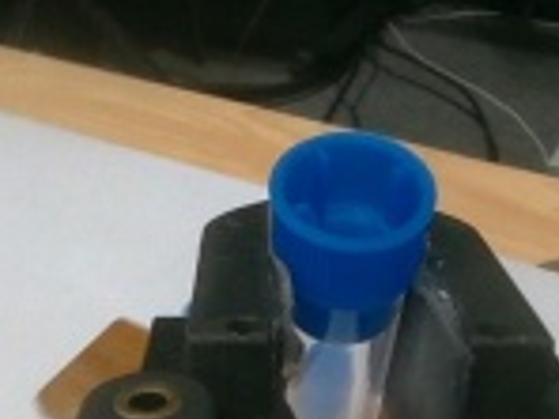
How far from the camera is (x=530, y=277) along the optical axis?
364 mm

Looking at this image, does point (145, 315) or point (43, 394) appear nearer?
point (43, 394)

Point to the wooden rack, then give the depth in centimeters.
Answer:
(103, 356), 22.6 centimeters

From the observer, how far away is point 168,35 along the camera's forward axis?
1686 millimetres

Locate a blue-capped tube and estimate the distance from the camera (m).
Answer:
[334,349], 0.085 m

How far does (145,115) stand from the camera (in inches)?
21.33

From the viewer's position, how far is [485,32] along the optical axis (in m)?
1.95

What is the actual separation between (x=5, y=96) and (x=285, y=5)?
1.13 metres

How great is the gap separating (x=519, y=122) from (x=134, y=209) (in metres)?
1.34

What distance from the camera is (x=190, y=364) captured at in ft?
0.24

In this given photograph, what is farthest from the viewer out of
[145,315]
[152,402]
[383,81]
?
[383,81]

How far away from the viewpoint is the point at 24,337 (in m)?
0.36

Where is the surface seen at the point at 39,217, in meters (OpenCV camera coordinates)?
(-0.126, 0.004, 0.427)

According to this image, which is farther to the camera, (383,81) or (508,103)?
(383,81)

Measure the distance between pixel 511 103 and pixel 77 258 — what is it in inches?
56.57

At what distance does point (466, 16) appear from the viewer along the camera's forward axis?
80.04 inches

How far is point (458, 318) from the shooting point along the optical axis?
7.9 cm

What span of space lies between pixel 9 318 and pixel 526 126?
1.42m

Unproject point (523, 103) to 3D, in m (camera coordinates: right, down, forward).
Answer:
(0.492, -0.213, 1.690)
